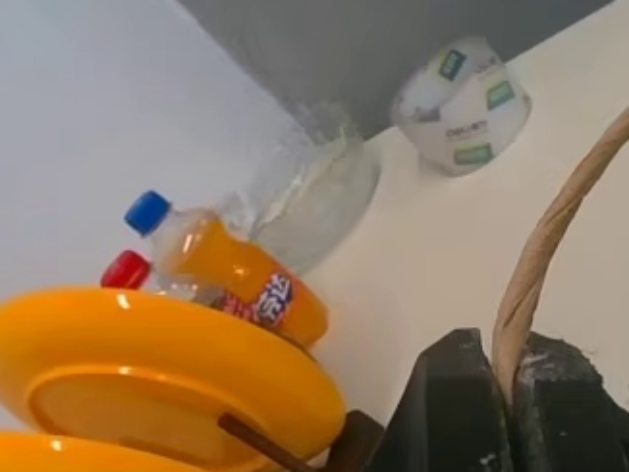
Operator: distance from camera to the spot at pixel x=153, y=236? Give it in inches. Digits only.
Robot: 20.2
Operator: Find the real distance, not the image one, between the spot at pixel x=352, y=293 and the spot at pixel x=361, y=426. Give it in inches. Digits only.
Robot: 6.0
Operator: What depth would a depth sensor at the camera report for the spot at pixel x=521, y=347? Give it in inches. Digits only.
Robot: 3.1
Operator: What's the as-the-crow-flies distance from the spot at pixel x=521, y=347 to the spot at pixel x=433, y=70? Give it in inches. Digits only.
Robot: 21.0
